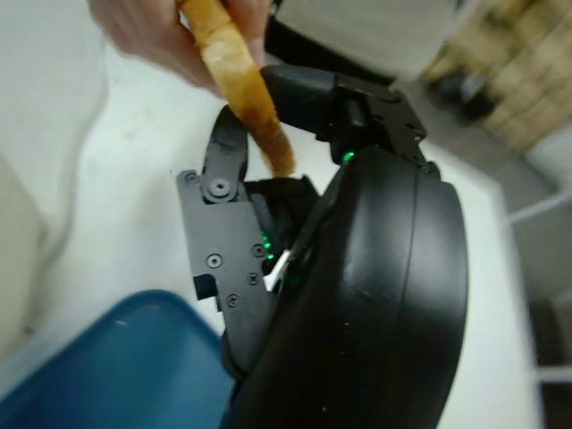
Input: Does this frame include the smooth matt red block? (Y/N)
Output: N
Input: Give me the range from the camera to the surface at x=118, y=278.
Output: About 8.0 inches
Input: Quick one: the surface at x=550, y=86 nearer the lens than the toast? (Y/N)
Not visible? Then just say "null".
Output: N
